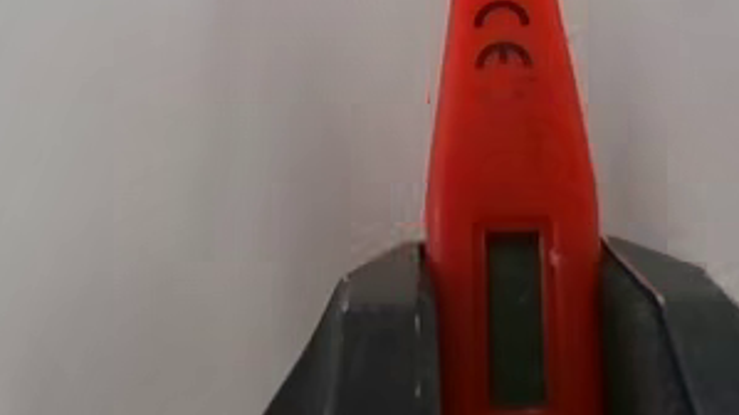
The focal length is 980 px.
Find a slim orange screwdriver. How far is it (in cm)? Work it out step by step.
Position in the image: (505, 124)
Endpoints: (426, 242), (599, 233)
Size in the image = √((599 − 426)² + (242 − 233)²) = 173 px
Actual size ≈ 1.5 cm
Distance = focal length × actual size / size in the image = 980 × 1.5 / 173 = 8.5 cm
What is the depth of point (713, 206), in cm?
10.9
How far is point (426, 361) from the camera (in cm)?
7.2
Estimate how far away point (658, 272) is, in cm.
8.3
